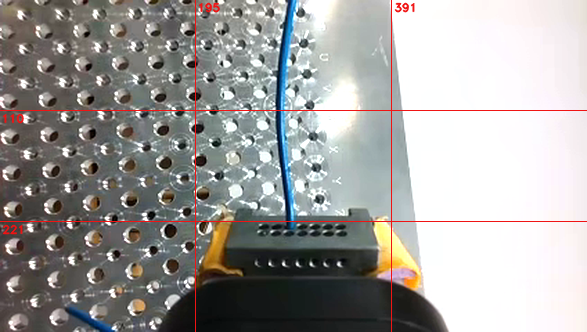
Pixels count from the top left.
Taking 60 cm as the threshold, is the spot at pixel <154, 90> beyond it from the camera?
No
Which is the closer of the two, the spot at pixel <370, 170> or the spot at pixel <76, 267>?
The spot at pixel <76, 267>
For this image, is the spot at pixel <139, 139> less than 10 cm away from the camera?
No
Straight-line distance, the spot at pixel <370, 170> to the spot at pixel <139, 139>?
~14.1 cm
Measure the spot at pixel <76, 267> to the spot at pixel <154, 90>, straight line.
~10.8 cm
